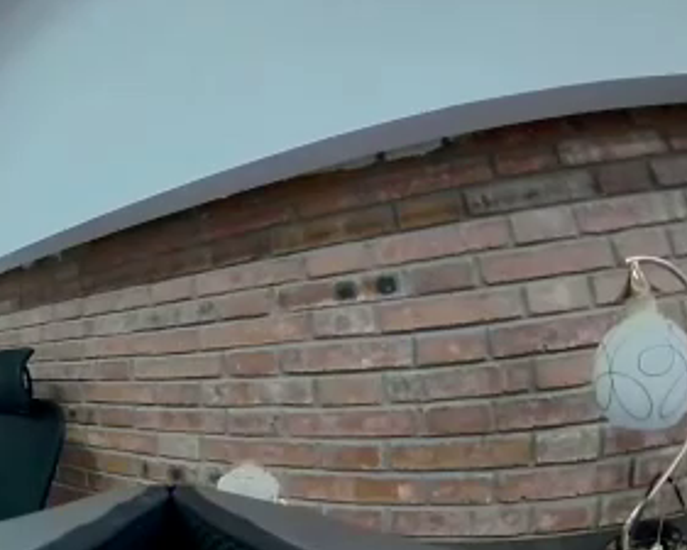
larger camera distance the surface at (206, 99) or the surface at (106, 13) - the surface at (106, 13)
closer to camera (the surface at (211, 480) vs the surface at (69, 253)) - the surface at (211, 480)
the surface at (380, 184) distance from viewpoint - 0.713m
